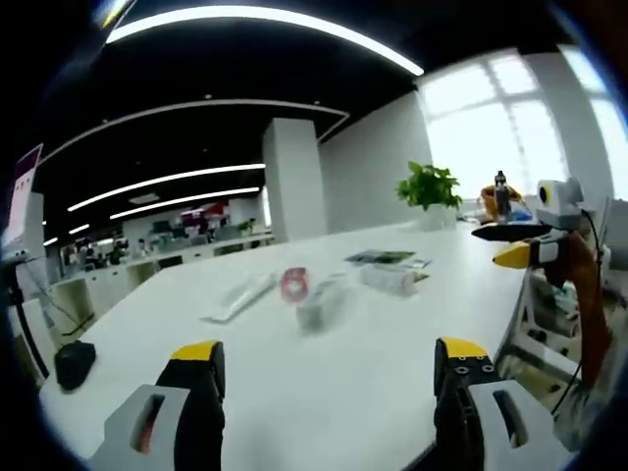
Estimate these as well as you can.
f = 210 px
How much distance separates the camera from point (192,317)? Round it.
26 cm

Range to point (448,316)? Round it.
19 cm

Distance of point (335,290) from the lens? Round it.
27 cm

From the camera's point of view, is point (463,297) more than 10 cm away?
Yes

